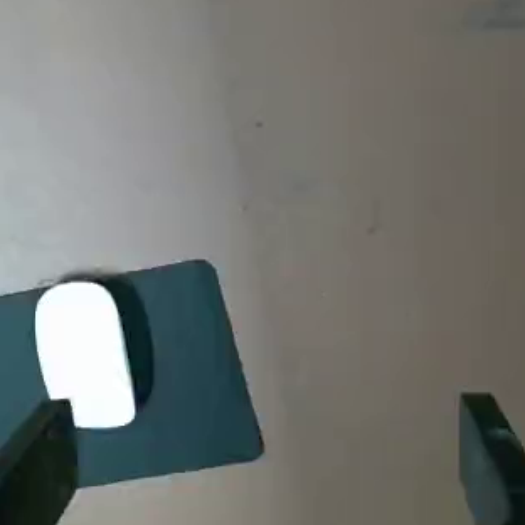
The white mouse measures 59 millimetres across.
